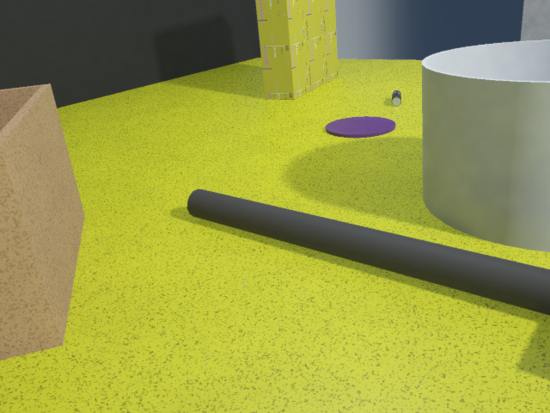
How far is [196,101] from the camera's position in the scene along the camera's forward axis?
3.039 feet

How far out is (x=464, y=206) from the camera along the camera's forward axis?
37.5 cm

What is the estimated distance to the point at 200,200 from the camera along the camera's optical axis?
434mm

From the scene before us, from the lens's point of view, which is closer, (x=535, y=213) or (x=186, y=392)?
(x=186, y=392)

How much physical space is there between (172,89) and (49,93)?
664 millimetres

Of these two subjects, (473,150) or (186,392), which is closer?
(186,392)

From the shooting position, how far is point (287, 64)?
2.790 ft

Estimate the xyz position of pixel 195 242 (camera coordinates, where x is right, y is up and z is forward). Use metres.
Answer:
(-0.062, -0.028, 0.412)

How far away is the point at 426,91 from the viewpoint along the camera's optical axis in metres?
0.39

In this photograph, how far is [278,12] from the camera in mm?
823

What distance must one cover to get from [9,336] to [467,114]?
0.31 meters

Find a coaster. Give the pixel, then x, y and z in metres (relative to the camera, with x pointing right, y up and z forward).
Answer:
[360, 126], at (0.110, 0.102, 0.665)

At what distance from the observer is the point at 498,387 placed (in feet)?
0.79

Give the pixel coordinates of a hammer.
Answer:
(505, 281)

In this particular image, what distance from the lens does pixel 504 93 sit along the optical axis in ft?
1.06

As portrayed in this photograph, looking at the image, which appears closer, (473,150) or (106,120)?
(473,150)

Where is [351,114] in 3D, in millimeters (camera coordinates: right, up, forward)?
(110, 132, 744)

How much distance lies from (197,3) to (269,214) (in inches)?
37.89

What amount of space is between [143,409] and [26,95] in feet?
0.96
